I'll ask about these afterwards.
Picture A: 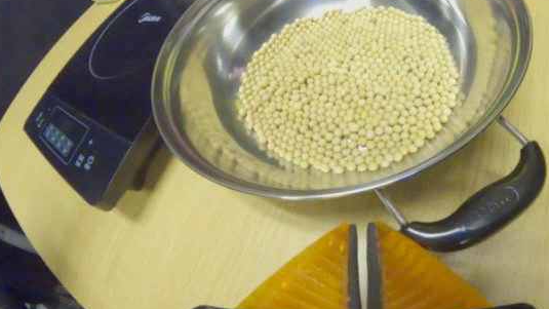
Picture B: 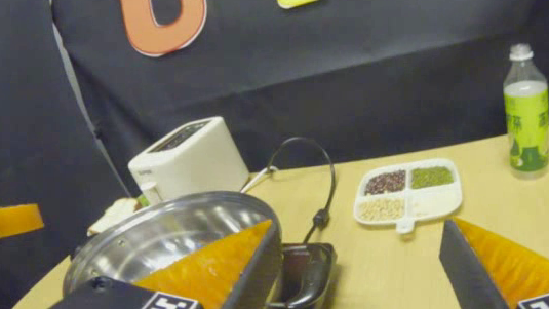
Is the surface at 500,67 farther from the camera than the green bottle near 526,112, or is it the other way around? the surface at 500,67
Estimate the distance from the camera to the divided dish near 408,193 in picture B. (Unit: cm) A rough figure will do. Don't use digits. forty-five centimetres
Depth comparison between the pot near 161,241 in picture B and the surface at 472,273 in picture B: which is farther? the pot near 161,241 in picture B
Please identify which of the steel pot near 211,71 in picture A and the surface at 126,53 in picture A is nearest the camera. the steel pot near 211,71 in picture A
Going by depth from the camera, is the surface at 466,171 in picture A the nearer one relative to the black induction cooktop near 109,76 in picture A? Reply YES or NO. YES
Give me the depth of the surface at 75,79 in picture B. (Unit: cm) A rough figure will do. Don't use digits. eighty-seven centimetres
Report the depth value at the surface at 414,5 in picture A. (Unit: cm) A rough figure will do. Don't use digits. twenty-three centimetres
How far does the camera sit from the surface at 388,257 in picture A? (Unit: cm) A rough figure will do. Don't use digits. twelve centimetres
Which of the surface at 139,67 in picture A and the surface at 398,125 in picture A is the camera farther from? the surface at 139,67 in picture A
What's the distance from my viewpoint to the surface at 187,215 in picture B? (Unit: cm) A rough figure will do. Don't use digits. forty-three centimetres
